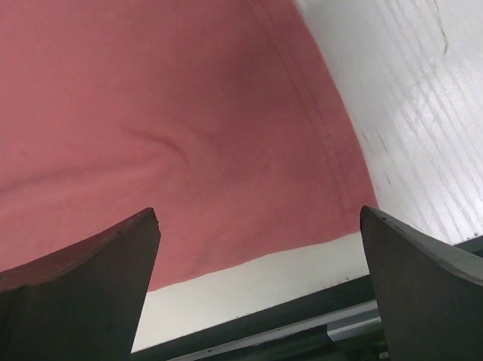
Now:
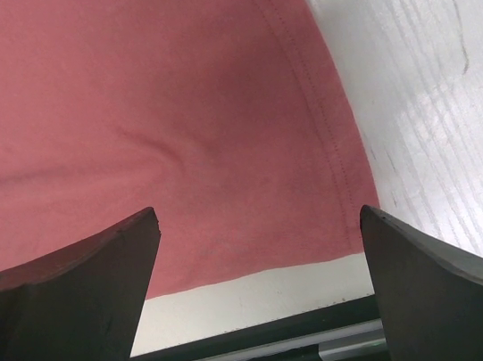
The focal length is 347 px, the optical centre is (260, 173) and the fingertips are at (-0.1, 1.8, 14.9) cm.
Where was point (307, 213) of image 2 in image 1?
[305, 196]
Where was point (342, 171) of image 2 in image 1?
[335, 155]
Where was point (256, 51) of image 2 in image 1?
[248, 46]
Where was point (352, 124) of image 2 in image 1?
[342, 110]
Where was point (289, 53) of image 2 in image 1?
[279, 46]
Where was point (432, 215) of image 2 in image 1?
[425, 191]
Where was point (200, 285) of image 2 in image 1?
[209, 272]
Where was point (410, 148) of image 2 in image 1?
[399, 128]
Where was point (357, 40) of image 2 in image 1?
[342, 29]
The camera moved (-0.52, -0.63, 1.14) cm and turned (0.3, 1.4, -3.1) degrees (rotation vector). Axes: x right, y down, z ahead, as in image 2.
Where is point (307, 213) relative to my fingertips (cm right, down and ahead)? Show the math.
Match in image 1: (305, 196)
Lens distortion: small
Without the rotation = (305, 196) rotated by (-0.3, -1.4, 3.1) degrees = (295, 200)
Disparity in y = 200 - 213 = -13 px
Pixels from centre = 200 - 173 = 27 px
Depth = (focal length * move down - pixels from centre * move ahead) / disparity = (347 * (-0.63) - 27 * 1.14) / (-13) = (-218.61 - 30.78) / (-13) = -249.39 / (-13) = 19.2 cm
Right of the camera = (x - centre x) * depth / focal length = (307 - 260) * 19.2 / 347 = 2.6 cm
Down from the camera = (y - centre y) * depth / focal length = (213 - 173) * 19.2 / 347 = 2.2 cm
From the fingertips = (right, down, depth) - fingertips = (2.6, 2.2, 19.2) - (-0.1, 1.8, 14.9) = (2.7, 0.4, 4.3) cm
Is that point where the fingertips would close? no
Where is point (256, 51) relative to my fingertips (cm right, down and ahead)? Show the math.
Match in image 1: (248, 46)
Lens distortion: small
Without the rotation = (248, 46) rotated by (-0.3, -1.4, 3.1) degrees = (246, 47)
Disparity in x = 246 - 256 = -10 px
Pixels from centre = 246 - 260 = -14 px
Depth = (focal length * move right - pixels from centre * move ahead) / disparity = (347 * (-0.52) - (-14) * 1.14) / (-10) = (-180.44 - (-15.96)) / (-10) = -164.48 / (-10) = 16.4 cm
Right of the camera = (x - centre x) * depth / focal length = (256 - 260) * 16.4 / 347 = -0.2 cm
Down from the camera = (y - centre y) * depth / focal length = (51 - 173) * 16.4 / 347 = -5.8 cm
From the fingertips = (right, down, depth) - fingertips = (-0.2, -5.8, 16.4) - (-0.1, 1.8, 14.9) = (-0.1, -7.6, 1.5) cm
Is that point where the fingertips would close? no
